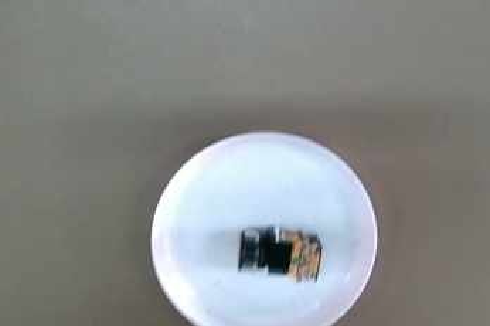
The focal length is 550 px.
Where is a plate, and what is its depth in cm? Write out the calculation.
Pixel: (252, 180)
Edge pixels: (152, 239), (375, 239)
Span in the image = 375 - 152 = 223 px
Physical span: about 18.4 cm
Distance = focal length * physical span / span in the image = 550 * 18.4 / 223 = 45.4 cm
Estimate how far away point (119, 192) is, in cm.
45.1
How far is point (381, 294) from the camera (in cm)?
48.5
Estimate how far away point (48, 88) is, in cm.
42.5
